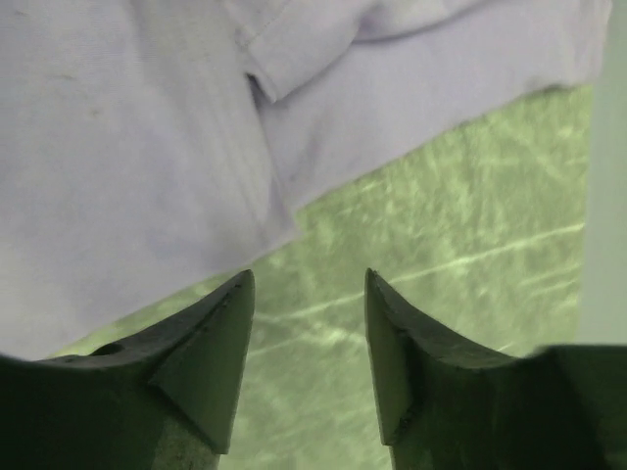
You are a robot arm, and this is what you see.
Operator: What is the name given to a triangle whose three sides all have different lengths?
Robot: A scalene triangle
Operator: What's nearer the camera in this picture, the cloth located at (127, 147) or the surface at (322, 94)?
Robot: The cloth located at (127, 147).
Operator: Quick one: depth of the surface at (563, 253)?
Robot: 36.6 cm.
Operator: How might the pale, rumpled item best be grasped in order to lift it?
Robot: By pinching a raised fold
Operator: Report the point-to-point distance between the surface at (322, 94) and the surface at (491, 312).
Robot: 25.2 cm.
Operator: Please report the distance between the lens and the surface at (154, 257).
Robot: 19.7 cm.
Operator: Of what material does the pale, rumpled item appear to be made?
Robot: Soft fabric
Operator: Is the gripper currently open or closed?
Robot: The gripper is open.
